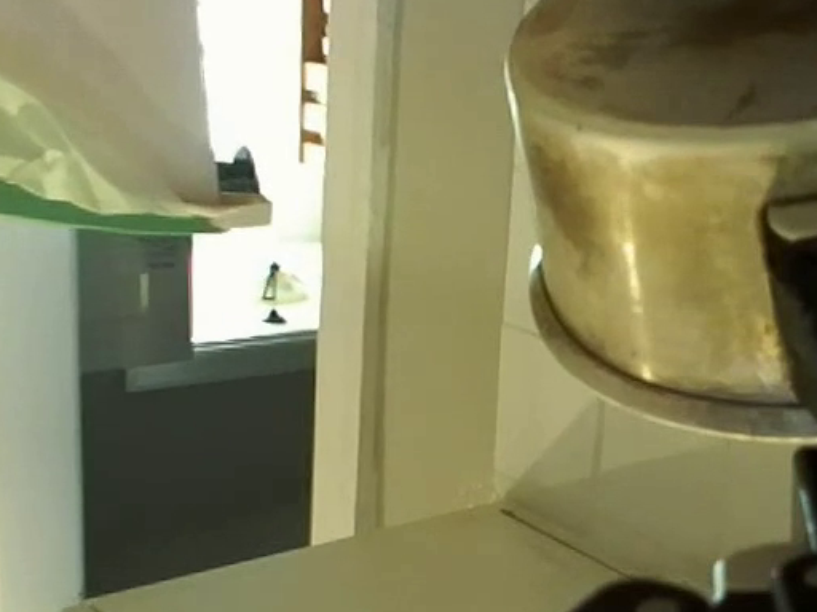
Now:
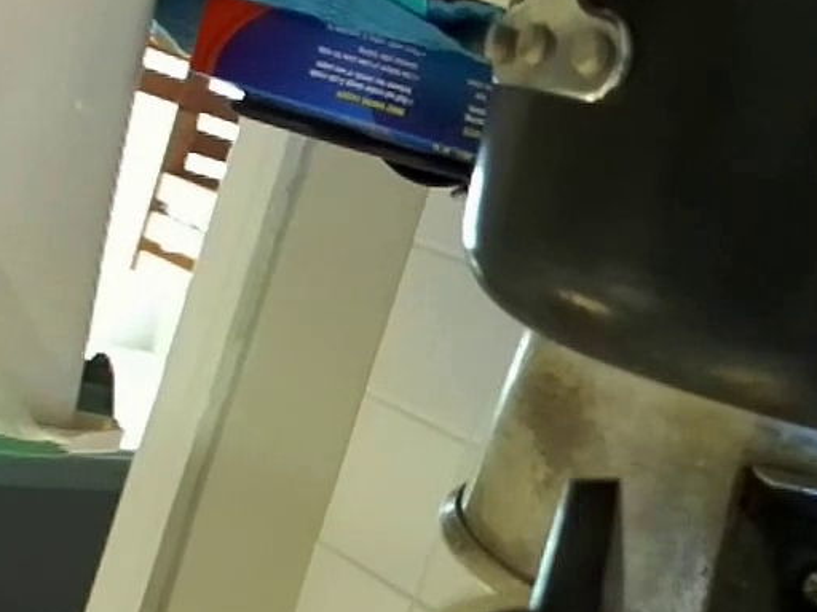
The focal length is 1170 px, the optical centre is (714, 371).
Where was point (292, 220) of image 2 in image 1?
[404, 11]
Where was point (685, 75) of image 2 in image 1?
out of view
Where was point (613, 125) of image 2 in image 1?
out of view
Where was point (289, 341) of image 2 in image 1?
[430, 136]
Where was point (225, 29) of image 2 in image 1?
out of view
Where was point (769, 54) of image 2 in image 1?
out of view
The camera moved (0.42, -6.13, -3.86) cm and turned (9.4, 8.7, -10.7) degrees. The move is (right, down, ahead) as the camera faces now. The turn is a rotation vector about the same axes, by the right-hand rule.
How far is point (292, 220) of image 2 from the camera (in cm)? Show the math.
Same point in image 1: (404, 11)
Lens distortion: small
Corrected for the turn = (404, 11) rotated by (-9.4, -8.7, 10.7) degrees = (279, 132)
Disparity in y = 132 - 220 = -88 px
Pixels from centre = 132 - 371 = -239 px
Depth = (focal length · move down - pixels from centre · move ahead) / disparity = (1170 · (-6.13) - (-239) · (-3.86)) / (-88) = (-7172.1 - 922.54) / (-88) = -8094.64 / (-88) = 92.0 cm
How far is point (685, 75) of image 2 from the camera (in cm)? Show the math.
Same point in image 1: out of view, so can't triangulate
Depth ≈ 20.8 cm
